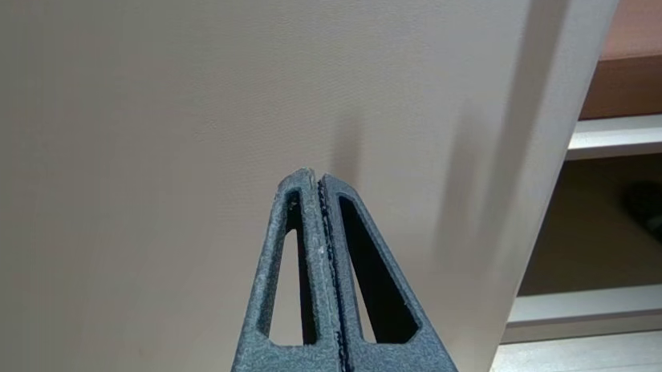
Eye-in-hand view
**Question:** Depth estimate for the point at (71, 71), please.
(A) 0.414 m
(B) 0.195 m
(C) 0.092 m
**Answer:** (A) 0.414 m

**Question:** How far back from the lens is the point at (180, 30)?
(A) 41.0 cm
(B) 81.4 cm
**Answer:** (A) 41.0 cm

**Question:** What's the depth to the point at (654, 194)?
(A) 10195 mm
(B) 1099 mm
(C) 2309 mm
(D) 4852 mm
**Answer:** (B) 1099 mm

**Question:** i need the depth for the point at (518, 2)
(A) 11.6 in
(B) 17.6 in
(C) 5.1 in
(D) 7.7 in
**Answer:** (B) 17.6 in

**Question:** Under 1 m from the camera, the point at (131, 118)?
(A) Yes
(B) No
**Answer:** (A) Yes

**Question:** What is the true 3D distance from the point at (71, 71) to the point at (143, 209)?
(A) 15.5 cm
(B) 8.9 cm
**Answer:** (A) 15.5 cm

